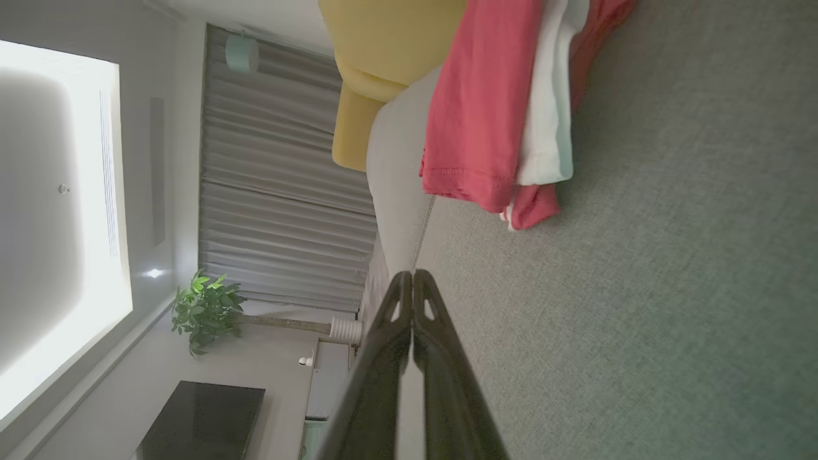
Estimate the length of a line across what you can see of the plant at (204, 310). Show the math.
Real size: about 74.9 cm
Edge pixels: (172, 327), (237, 294)
Size in pixels = sqrt((237 - 172)^2 + (327 - 294)^2) = 73 px
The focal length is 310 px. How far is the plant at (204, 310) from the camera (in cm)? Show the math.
Depth = focal length * real size / size in pixels = 310 * 74.9 / 73 = 318.1 cm
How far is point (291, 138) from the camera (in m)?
3.479
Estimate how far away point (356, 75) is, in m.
1.574
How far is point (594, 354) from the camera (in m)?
0.143
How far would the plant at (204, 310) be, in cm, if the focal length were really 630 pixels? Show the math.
Depth = focal length * real size / size in pixels = 630 * 74.9 / 73 = 646.4 cm
